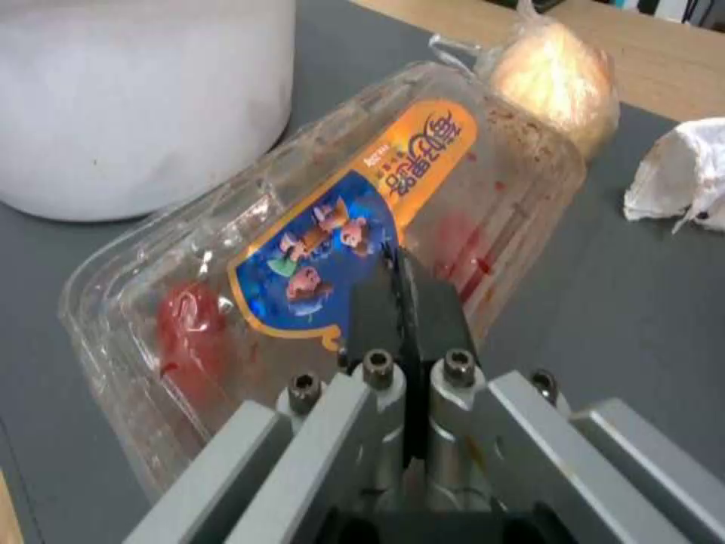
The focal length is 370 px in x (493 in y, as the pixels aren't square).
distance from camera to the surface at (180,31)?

6.0 inches

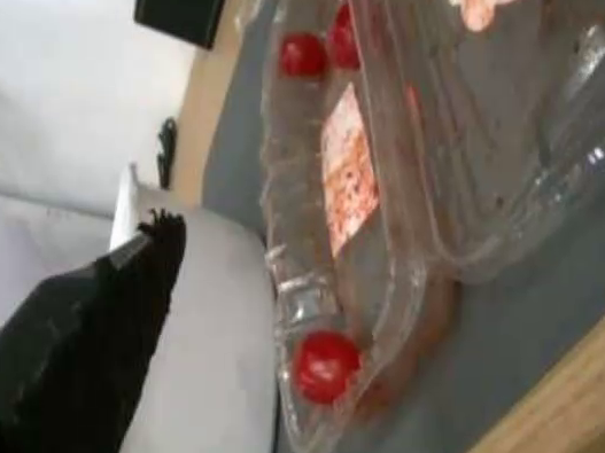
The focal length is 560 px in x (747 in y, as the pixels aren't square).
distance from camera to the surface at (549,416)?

5.7 inches

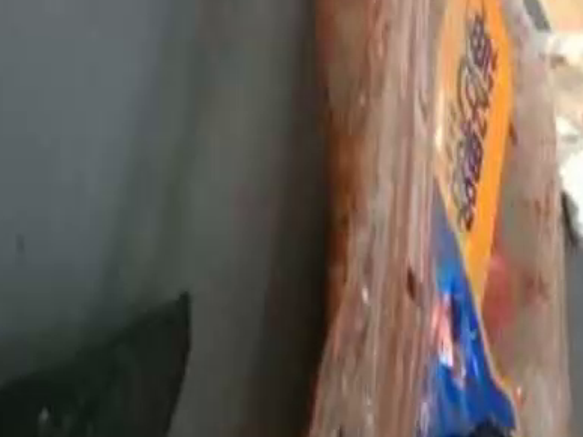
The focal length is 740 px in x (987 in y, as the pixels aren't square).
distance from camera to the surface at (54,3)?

5.1 inches

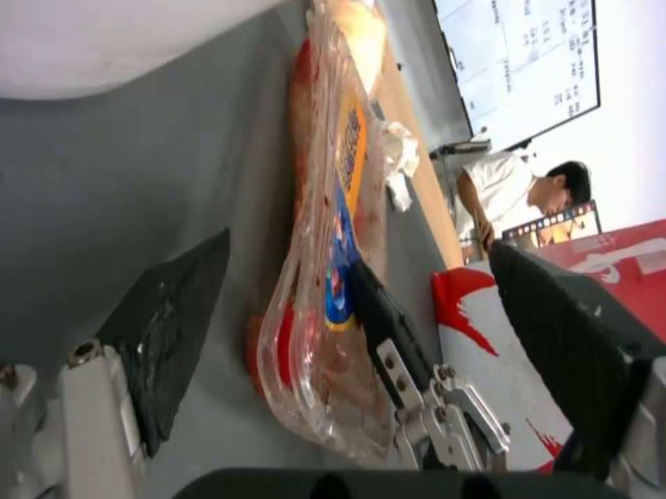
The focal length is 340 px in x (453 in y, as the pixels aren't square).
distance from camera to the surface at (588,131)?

116.1 inches

